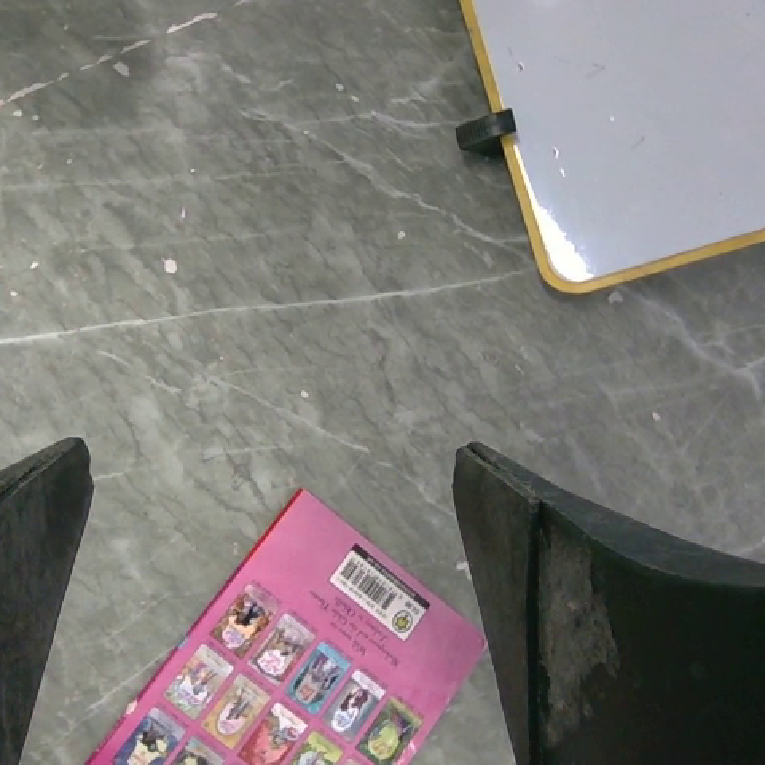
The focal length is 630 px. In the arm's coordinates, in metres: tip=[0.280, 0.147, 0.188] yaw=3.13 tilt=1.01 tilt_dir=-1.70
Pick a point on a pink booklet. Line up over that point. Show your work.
Pink booklet: at (324, 660)
Spot straight below the gripper: (225, 451)
Error right in the image ≈ 0.052 m
Error up in the image ≈ -0.104 m
Image right, in the arm's axes = (cos(yaw), sin(yaw)) = (cos(3.13), sin(3.13)) = (-1.000, 0.012)
Image up, in the arm's axes = (-sin(yaw), cos(yaw)) = (-0.012, -1.000)
Move = error right × image right + error up × image up = 0.052 × (-1.000, 0.012) + (-0.104) × (-0.012, -1.000) = (-0.051, 0.105) m
Goal = tip + move = (0.280, 0.147) + (-0.051, 0.105) = (0.229, 0.252) m
Distance to move = √((-0.051)² + 0.105²) = 0.117 m
Lined up before moving (within 0.02 m)? 0.117 ≥ 0.02, so no
